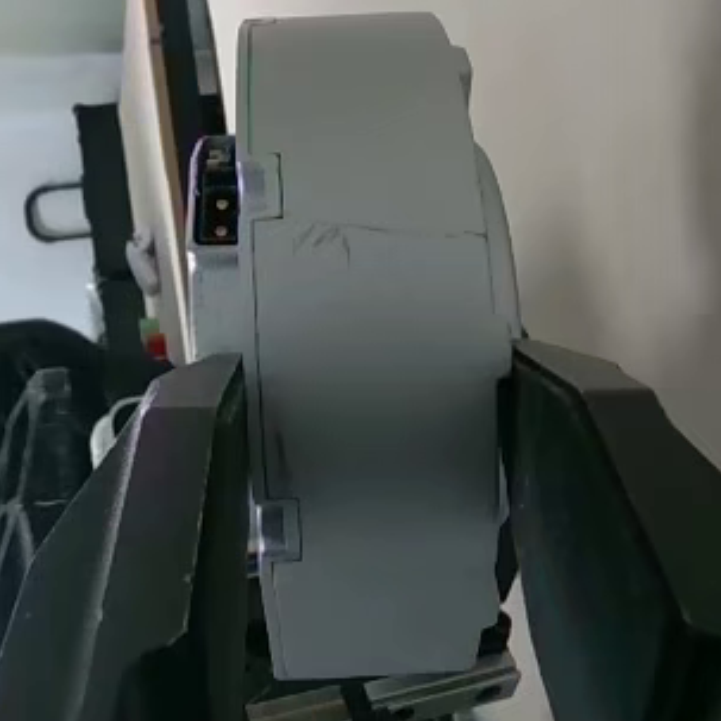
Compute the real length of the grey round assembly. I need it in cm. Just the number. 7.7
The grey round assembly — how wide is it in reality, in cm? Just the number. 3.3
